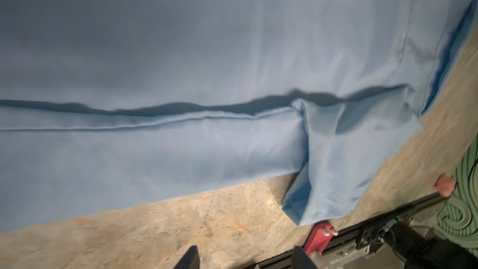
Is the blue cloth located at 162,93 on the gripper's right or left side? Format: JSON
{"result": "left"}

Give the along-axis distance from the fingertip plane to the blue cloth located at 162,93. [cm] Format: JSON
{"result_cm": 9.5}

